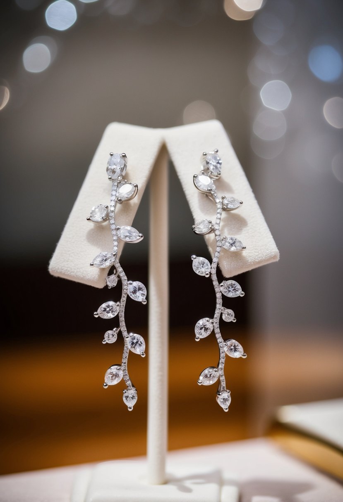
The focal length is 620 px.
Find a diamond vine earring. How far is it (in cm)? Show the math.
Position in the image: (209, 270)
Edges: (212, 151), (226, 410)
Size in the image = √((226 - 212)² + (410 - 151)²) = 259 px
Actual size ≈ 5.2 cm
Depth = focal length × actual size / size in the image = 620 × 5.2 / 259 = 12.4 cm
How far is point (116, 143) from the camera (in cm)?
13.0
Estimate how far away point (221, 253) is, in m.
0.124
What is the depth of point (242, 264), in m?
0.124
